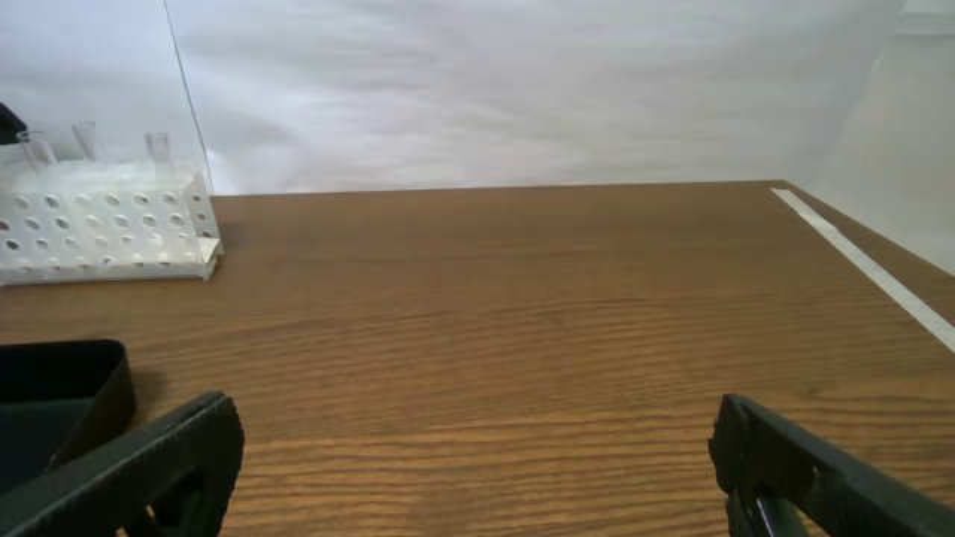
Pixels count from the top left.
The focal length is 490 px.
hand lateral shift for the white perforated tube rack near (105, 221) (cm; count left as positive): 33
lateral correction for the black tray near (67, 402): left
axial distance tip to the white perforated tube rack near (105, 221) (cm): 28
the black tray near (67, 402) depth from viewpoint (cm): 31
